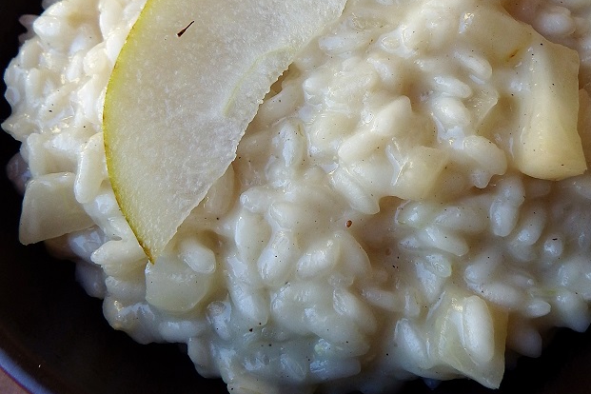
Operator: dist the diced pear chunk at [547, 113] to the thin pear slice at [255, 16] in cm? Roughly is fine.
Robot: It comes to 5 centimetres.
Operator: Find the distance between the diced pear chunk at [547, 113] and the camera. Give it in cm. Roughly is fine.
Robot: The diced pear chunk at [547, 113] sits about 19 centimetres away.
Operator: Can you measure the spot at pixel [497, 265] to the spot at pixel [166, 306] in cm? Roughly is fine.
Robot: Just about 5 centimetres.
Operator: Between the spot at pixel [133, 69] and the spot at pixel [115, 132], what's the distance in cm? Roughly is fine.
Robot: Estimated: 1 centimetre.
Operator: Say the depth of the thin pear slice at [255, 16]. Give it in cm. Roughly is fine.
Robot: About 20 centimetres from the camera.
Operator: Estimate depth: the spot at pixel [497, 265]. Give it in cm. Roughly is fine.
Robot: Roughly 20 centimetres.
